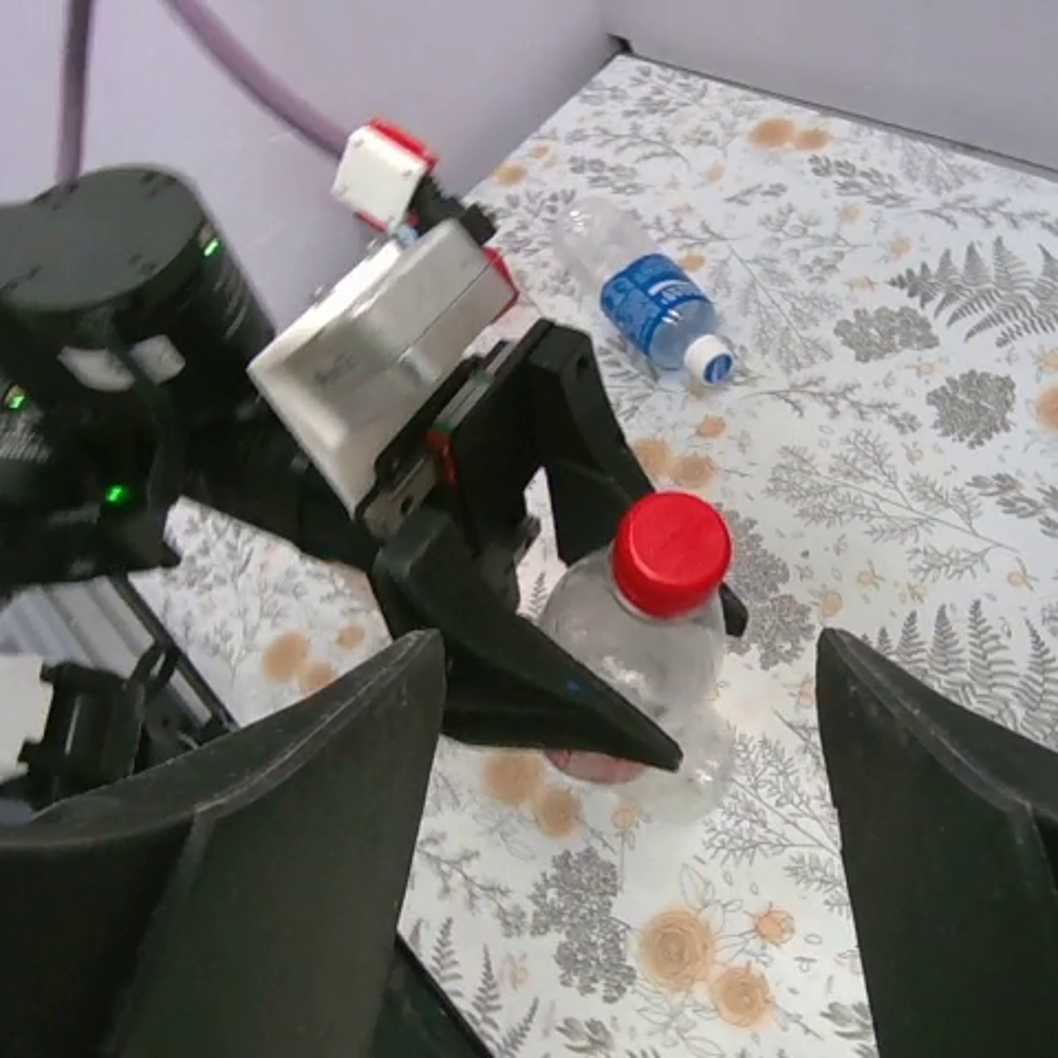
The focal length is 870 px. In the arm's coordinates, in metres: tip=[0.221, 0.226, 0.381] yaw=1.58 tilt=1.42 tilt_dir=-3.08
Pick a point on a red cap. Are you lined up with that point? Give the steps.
Red cap: at (671, 538)
Going straight down, the gripper lands at: (843, 920)
Offset right in the picture ≈ -0.008 m
Offset up in the picture ≈ 0.057 m
Picture right, in the arm's axes = (cos(yaw), sin(yaw)) = (cos(1.58), sin(1.58)) = (-0.009, 1.000)
Picture up, in the arm's axes = (-sin(yaw), cos(yaw)) = (-1.000, -0.009)
Move = offset right * picture right + offset up * picture up = -0.008 * (-0.009, 1.000) + 0.057 * (-1.000, -0.009) = (-0.057, -0.009) m
Target = tip + move = (0.221, 0.226) + (-0.057, -0.009) = (0.164, 0.217) m
Distance to move = sqrt((-0.057)^2 + (-0.009)^2) = 0.058 m
Lined up (within 0.02 m)? 0.058 >= 0.02, so no
